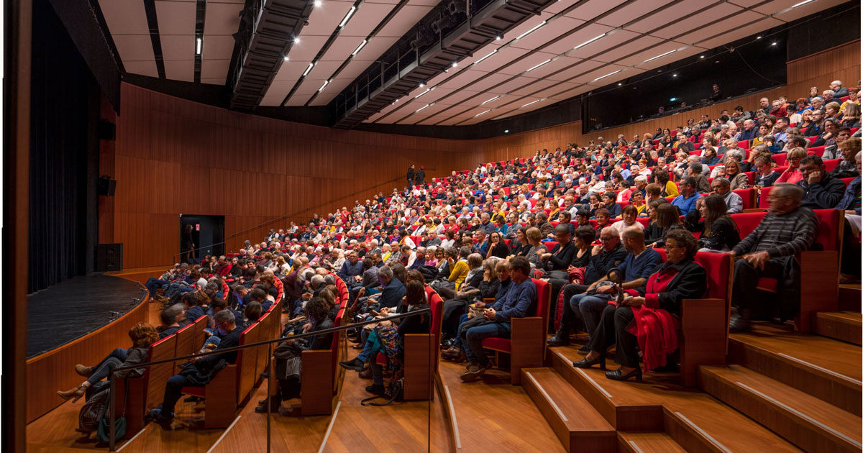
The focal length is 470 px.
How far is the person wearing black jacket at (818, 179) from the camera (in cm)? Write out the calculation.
Edges: (818, 156), (818, 209)
Real size ≈ 31.6 cm
Size in pixels = 209 - 156 = 53 px
Depth = focal length * real size / size in pixels = 470 * 31.6 / 53 = 280.2 cm
